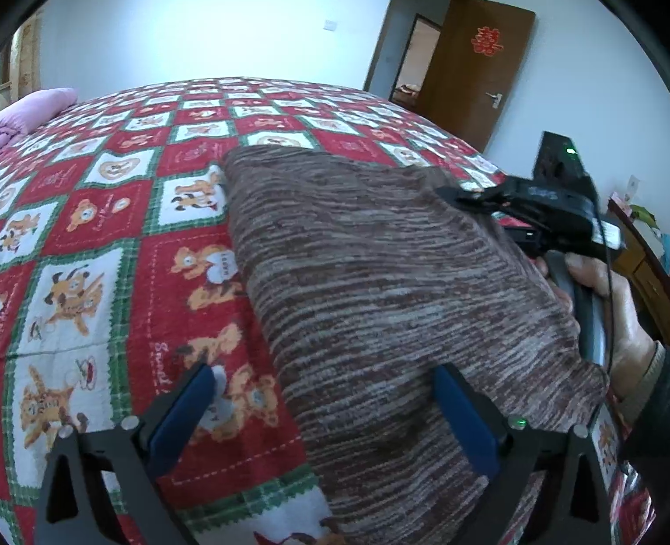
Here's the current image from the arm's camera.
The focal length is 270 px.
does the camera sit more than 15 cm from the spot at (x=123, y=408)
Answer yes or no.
no
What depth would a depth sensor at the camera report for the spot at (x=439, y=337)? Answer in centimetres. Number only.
11.3
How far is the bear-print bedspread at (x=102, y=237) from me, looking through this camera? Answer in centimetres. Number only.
13.9
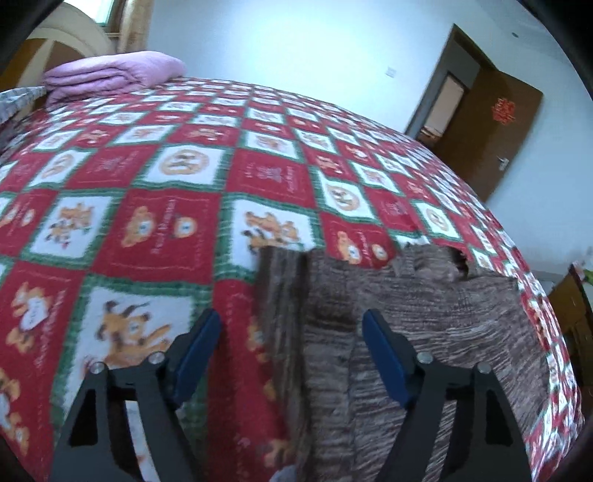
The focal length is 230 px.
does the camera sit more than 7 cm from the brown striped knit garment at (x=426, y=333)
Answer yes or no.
yes
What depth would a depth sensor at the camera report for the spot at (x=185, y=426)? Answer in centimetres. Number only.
7.6
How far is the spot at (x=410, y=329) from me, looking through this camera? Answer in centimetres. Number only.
14.8
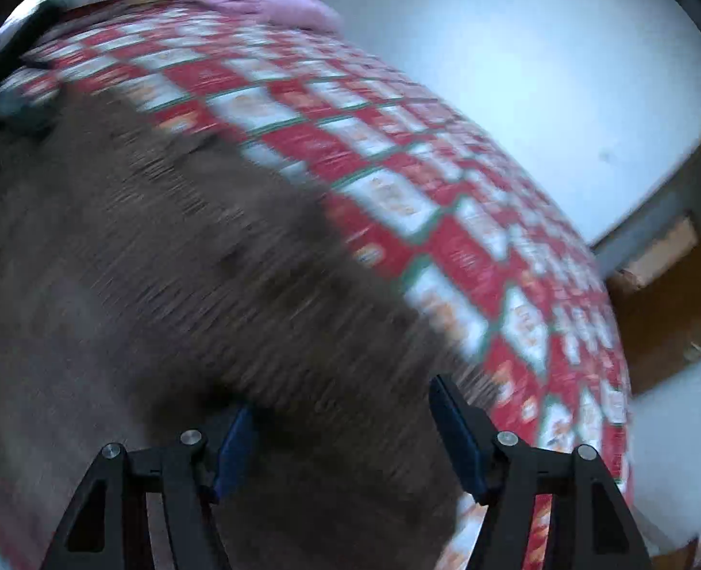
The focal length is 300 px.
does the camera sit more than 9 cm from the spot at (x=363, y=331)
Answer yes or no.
yes
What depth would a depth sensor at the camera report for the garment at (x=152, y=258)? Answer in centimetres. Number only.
11.8
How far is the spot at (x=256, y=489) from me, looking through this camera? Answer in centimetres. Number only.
8.9
